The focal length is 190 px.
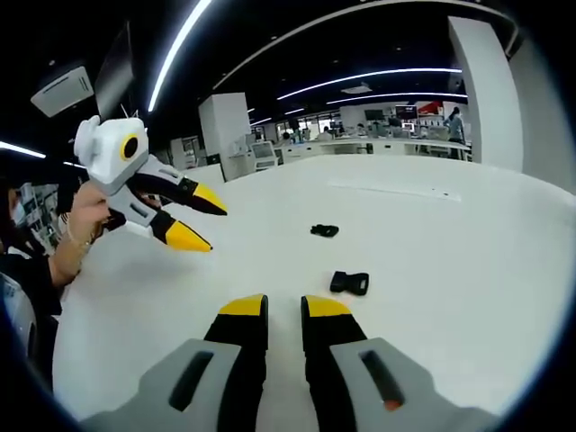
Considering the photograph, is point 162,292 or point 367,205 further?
point 367,205

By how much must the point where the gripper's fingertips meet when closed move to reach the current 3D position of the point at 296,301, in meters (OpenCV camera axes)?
(-0.005, 0.008, 0.002)

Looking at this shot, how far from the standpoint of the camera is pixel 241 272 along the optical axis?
17.4 centimetres

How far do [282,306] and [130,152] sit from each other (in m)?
0.207

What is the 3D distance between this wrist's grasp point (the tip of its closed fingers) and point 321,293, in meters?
0.016

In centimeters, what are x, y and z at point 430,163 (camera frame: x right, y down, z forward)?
(51.4, -18.5, 52.1)

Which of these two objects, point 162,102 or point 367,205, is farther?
point 162,102

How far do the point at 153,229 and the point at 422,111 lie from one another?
18.967ft

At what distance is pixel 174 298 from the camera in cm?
14.4

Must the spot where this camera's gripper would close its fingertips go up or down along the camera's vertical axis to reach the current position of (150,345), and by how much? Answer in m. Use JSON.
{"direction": "down", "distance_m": 0.046}

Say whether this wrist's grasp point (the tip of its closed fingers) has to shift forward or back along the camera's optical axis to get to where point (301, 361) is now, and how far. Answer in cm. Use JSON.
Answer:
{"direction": "back", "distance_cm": 4.5}

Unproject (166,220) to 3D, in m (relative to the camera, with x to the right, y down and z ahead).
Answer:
(-0.127, 0.006, 0.170)

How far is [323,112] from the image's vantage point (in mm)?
4882

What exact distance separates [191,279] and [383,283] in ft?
0.589

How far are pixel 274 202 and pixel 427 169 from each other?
18.41 inches

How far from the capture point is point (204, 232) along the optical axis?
28.1 centimetres

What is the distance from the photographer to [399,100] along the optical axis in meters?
3.838

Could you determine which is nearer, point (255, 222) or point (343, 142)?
point (255, 222)

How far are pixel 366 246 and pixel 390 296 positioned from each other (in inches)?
2.75

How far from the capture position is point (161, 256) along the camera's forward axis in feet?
0.743

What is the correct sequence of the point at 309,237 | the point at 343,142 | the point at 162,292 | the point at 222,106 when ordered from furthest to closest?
the point at 222,106, the point at 343,142, the point at 309,237, the point at 162,292

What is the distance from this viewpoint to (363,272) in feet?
0.471

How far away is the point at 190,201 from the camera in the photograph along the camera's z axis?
0.208 m

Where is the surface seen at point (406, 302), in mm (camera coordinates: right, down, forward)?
(83, 61, 102)

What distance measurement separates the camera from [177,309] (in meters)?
0.130

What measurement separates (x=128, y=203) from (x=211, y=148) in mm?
5215

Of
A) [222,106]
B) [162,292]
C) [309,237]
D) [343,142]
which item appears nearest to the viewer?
[162,292]
